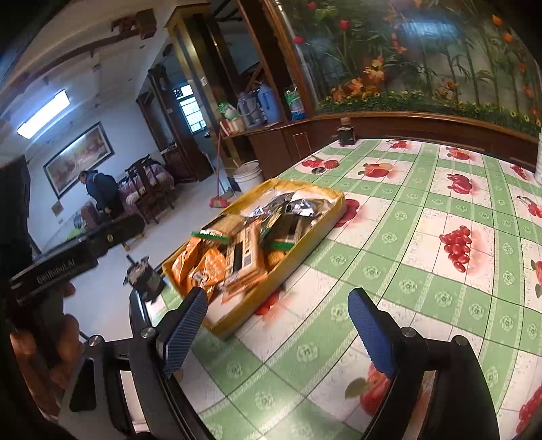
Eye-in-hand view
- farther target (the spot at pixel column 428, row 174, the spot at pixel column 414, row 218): spot at pixel column 428, row 174
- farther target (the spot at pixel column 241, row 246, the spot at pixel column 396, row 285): spot at pixel column 241, row 246
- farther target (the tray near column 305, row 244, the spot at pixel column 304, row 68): spot at pixel column 304, row 68
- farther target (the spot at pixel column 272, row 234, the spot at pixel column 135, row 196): spot at pixel column 135, row 196
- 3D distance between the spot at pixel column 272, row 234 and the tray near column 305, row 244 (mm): 48
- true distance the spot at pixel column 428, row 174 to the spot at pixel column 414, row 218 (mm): 176
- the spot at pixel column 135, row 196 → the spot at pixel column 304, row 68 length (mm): 2806
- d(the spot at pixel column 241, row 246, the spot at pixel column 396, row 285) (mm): 209
